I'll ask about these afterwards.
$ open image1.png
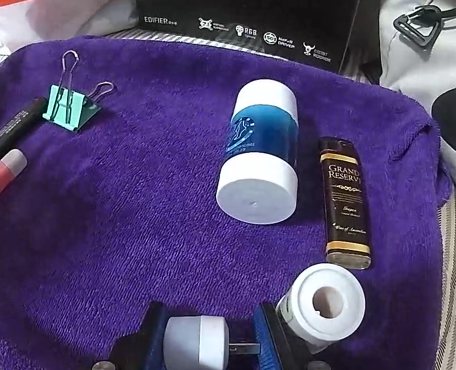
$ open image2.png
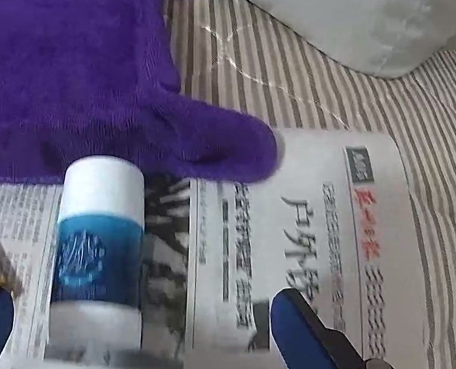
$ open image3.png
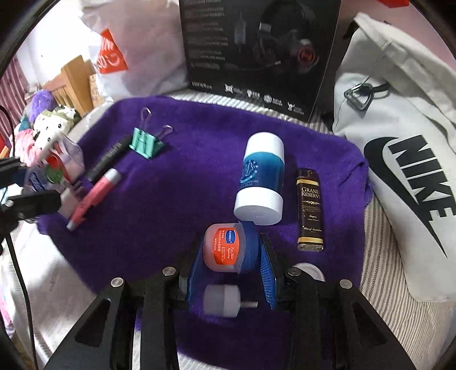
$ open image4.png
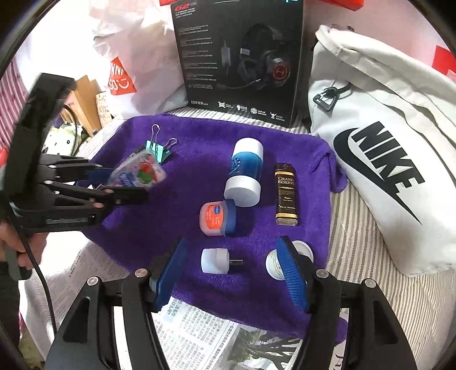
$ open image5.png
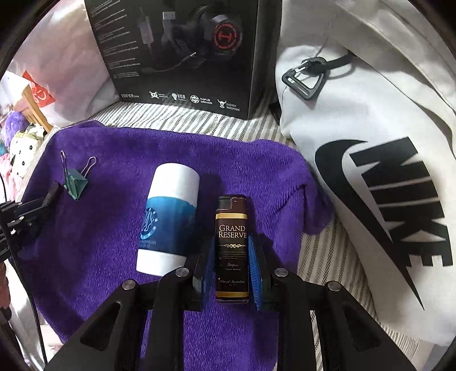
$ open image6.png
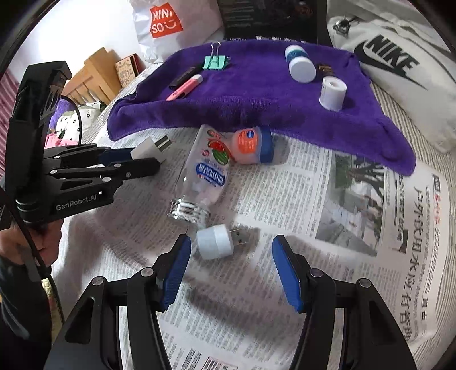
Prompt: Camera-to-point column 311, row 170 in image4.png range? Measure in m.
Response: 0.19

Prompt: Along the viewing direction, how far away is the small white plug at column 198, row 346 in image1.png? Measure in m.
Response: 0.09

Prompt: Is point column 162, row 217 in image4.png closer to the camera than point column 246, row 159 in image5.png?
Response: No.

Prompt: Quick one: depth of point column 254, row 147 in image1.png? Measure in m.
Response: 0.13

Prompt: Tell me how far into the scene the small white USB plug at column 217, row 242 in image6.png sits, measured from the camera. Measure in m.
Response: 0.11

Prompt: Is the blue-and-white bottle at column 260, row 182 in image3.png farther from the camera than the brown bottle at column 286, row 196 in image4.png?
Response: No.

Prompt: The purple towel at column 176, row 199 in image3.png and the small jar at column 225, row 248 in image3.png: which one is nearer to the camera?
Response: small jar

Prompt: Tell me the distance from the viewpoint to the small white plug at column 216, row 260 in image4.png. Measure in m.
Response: 0.13

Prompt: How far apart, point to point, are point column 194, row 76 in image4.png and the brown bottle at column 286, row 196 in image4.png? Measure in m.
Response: 0.26

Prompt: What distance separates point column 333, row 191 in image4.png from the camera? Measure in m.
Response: 0.20

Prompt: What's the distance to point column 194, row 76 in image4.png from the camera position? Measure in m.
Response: 0.26

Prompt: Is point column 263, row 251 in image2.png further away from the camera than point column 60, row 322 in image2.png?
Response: Yes.

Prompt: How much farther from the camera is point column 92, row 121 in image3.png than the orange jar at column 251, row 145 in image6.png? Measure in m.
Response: 0.11

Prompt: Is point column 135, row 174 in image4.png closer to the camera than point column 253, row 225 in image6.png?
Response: No.

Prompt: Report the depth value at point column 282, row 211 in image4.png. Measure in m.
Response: 0.17

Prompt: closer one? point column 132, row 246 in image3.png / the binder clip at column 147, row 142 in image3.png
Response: point column 132, row 246 in image3.png

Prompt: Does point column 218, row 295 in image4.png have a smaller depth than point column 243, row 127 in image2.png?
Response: Yes.

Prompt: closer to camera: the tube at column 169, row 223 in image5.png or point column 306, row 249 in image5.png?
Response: tube at column 169, row 223 in image5.png

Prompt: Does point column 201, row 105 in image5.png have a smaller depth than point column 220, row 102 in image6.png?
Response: No.

